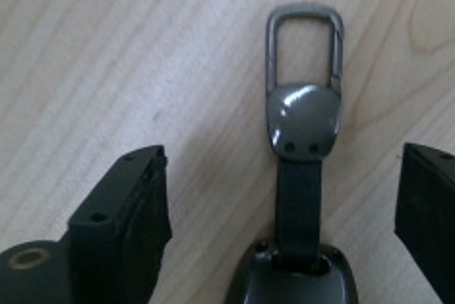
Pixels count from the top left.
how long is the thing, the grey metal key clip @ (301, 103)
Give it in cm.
I'd put the grey metal key clip @ (301, 103) at 4.3 centimeters.
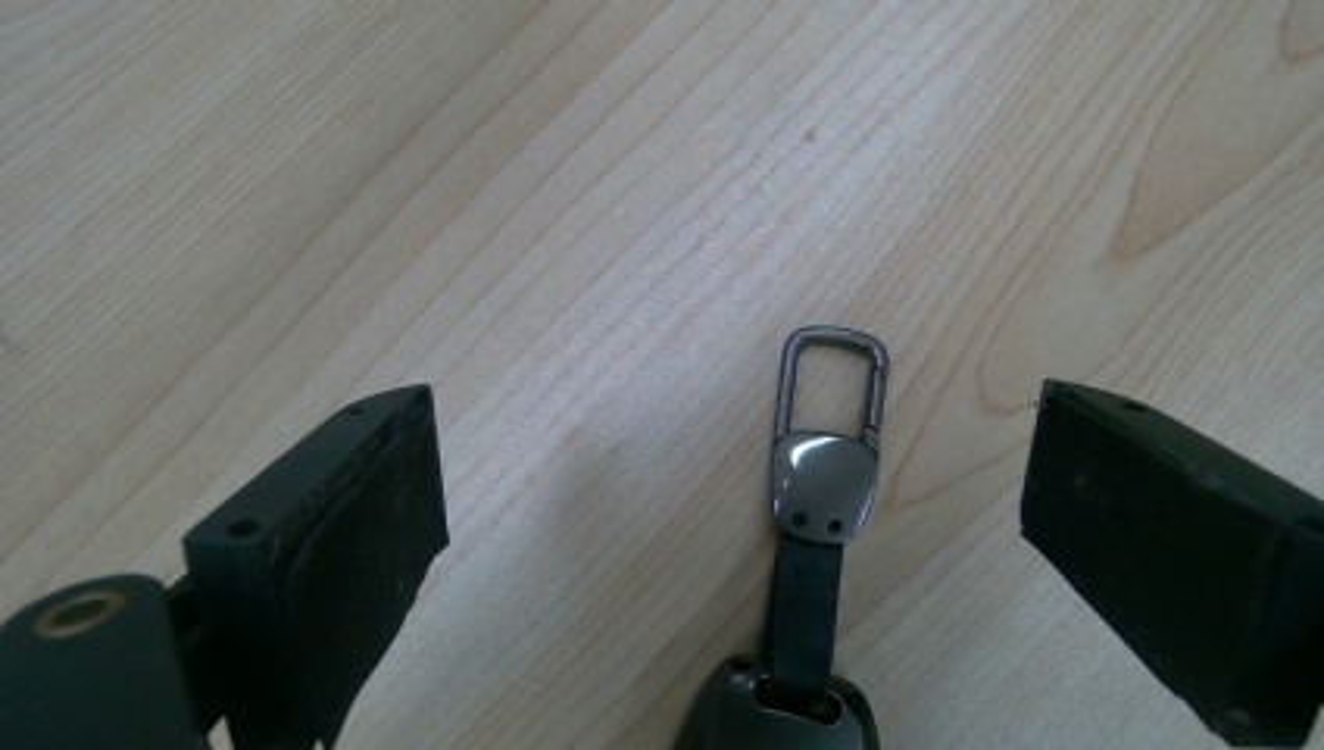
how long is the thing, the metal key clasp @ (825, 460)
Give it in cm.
I'd put the metal key clasp @ (825, 460) at 4.3 centimeters.
